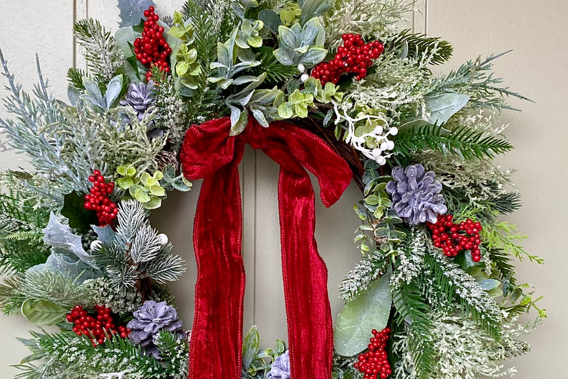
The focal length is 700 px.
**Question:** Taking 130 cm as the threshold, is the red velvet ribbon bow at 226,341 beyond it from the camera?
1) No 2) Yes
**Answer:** 1

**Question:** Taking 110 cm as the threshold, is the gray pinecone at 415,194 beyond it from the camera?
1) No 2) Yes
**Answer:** 1

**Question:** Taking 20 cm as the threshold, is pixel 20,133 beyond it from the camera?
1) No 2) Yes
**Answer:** 2

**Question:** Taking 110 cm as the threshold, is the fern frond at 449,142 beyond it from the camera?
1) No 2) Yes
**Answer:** 1

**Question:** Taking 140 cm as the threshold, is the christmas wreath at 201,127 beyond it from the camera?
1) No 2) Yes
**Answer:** 1

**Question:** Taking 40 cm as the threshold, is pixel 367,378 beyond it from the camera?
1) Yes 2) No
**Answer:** 1

